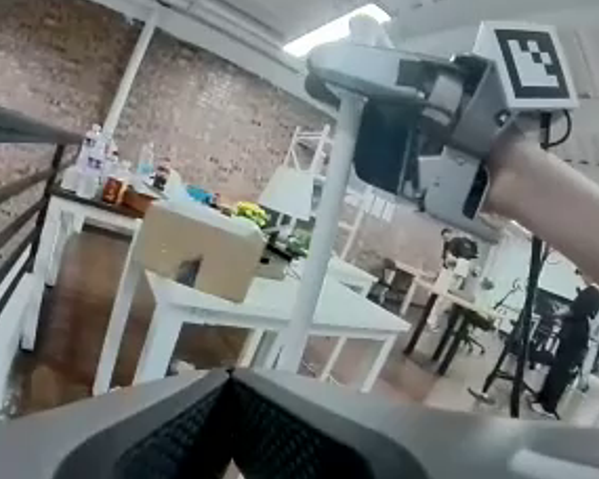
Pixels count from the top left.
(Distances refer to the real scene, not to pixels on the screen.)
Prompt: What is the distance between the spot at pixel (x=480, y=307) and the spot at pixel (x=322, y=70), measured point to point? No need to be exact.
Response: 325 cm

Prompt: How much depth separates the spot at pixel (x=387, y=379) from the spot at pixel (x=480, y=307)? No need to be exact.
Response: 38 cm

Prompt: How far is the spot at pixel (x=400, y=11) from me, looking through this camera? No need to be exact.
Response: 252 cm

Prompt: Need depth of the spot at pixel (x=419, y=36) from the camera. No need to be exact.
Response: 233 cm

